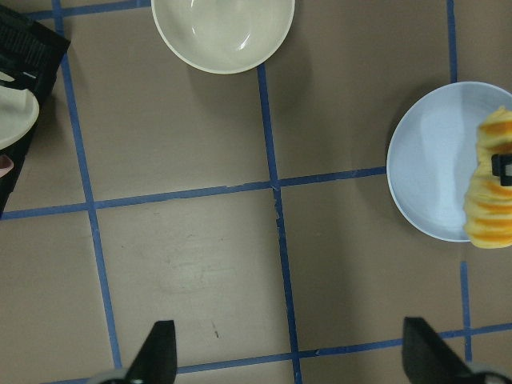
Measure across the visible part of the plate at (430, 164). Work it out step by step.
Real size ~ 18.7 cm
Edges: (417, 227), (465, 81)
Size in the image = sqrt((465 - 417)**2 + (227 - 81)**2) = 154 px
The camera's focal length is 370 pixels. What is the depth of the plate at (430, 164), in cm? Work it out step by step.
Distance from the camera = focal length * real size / size in the image = 370 * 18.7 / 154 = 44.9 cm
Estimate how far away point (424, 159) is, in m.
0.482
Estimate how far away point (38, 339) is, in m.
0.496
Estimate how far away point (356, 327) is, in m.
0.507
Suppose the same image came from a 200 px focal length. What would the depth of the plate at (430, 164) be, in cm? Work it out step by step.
Distance from the camera = focal length * real size / size in the image = 200 * 18.7 / 154 = 24.3 cm
